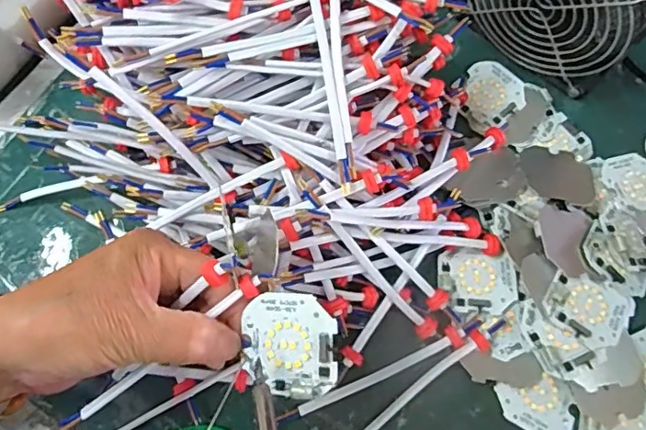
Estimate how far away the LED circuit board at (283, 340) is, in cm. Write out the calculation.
Edges: (289, 292), (289, 399)
True span ≈ 5.1 cm
Apparent span = 399 − 292 = 107 px
Focal length ≈ 540 px
Depth = focal length × true span ÷ apparent span = 540 × 5.1 ÷ 107 = 25.7 cm
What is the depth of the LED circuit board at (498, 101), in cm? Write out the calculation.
Edges: (482, 61), (482, 133)
True span ≈ 5.3 cm
Apparent span = 133 − 61 = 72 px
Depth = focal length × true span ÷ apparent span = 540 × 5.3 ÷ 72 = 39.8 cm
